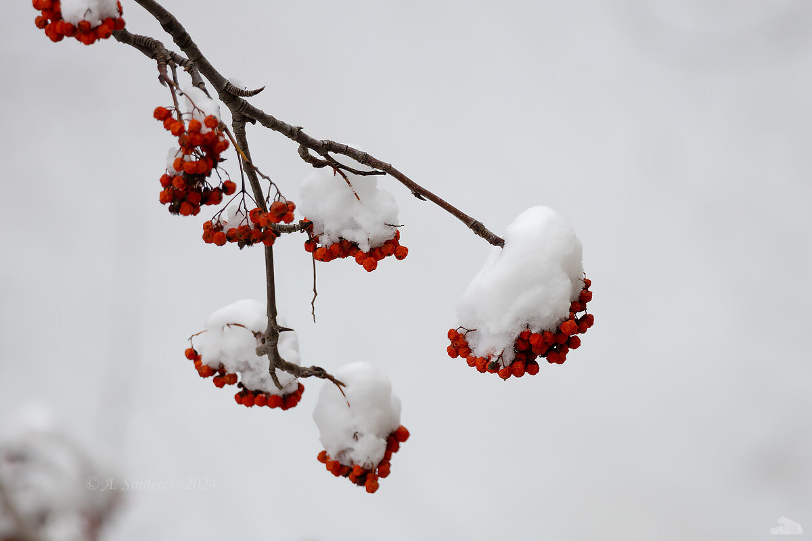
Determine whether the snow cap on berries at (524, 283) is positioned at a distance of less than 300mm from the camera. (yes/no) No
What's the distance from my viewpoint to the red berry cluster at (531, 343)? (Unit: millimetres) In camera coordinates, the red berry cluster at (531, 343) has a depth of 531mm.
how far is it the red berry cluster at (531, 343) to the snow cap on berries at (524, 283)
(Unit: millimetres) The segment joining the red berry cluster at (531, 343) and the snow cap on berries at (524, 283) has a length of 40mm.
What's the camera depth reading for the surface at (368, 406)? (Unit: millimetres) The surface at (368, 406) has a depth from the camera of 569mm.
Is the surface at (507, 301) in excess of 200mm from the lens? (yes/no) Yes
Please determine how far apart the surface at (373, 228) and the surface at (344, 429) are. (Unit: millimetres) Going straight from the surface at (373, 228) to the surface at (344, 429) covers 141mm.
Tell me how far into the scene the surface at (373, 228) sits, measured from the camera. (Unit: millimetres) Looking through the camera, the surface at (373, 228) is about 550mm away.
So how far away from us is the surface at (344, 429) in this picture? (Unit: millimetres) The estimated depth of the surface at (344, 429) from the camera is 561mm.
